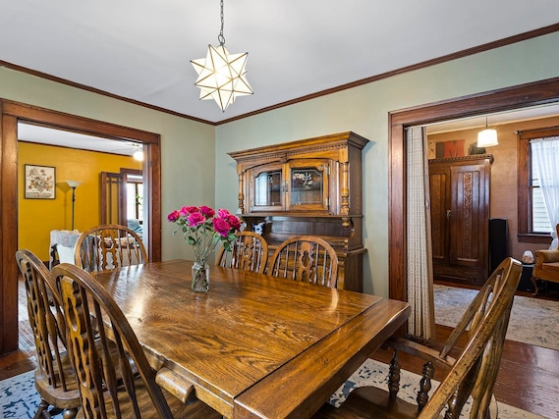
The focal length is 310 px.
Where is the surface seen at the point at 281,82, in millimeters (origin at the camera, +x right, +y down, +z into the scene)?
(14, -1230, 2979)

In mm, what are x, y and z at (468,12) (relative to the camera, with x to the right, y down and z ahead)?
(1191, -1250, 1989)

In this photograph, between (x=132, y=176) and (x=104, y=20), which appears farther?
(x=132, y=176)

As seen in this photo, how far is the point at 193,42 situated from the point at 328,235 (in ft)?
6.90

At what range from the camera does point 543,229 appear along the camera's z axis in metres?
4.74

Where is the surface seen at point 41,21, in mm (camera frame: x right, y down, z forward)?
(-1574, -1247, 1968)

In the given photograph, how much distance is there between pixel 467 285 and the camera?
193 inches

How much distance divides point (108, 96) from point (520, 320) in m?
4.96

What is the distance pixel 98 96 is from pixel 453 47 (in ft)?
10.7

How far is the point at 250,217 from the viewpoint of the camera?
3.65 m

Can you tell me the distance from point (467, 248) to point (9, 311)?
5.76m

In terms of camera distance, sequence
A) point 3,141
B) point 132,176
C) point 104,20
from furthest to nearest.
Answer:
point 132,176 > point 3,141 > point 104,20

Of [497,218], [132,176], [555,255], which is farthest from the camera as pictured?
[132,176]

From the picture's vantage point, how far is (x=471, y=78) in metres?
2.46

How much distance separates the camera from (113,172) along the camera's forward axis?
6664 millimetres

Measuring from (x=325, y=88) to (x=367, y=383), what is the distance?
2626 mm

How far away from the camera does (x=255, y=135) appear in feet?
12.6

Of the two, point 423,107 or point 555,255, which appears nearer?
point 423,107

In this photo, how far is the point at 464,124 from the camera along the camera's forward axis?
4.76 metres

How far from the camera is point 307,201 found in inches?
119

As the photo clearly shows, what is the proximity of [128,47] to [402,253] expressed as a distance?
280cm

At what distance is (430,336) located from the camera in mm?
2708
